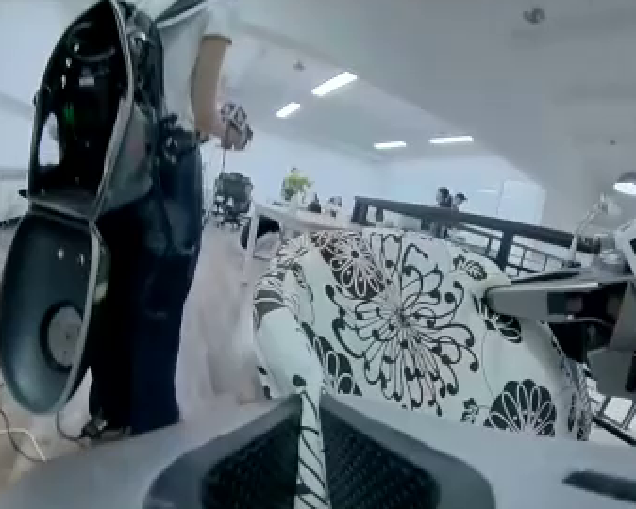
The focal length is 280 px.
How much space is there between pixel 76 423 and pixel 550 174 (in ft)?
21.607

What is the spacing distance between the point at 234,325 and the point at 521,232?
185.5cm

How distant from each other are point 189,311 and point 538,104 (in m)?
5.444

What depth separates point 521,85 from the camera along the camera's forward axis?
10.793 ft

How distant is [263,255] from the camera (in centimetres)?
382.2

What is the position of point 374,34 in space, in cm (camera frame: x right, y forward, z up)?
(55.9, 230.8, 208.7)

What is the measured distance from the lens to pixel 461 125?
3.112 m

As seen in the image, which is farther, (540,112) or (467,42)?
(540,112)

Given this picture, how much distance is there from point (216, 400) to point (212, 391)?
85 millimetres

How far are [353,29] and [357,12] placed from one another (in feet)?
0.601

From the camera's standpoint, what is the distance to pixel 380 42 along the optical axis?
2.357m

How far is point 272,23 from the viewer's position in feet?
6.306

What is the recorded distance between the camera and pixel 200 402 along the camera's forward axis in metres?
1.088

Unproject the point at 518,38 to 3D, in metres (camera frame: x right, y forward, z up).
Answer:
(2.620, 2.769, 2.789)

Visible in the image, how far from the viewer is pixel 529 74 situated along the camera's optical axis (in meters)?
3.250

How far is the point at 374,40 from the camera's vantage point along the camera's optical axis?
91.71 inches

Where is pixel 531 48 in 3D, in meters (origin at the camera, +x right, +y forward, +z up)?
(2.884, 2.847, 2.758)

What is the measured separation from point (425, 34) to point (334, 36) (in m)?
1.119

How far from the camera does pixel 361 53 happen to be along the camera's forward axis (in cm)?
232.4
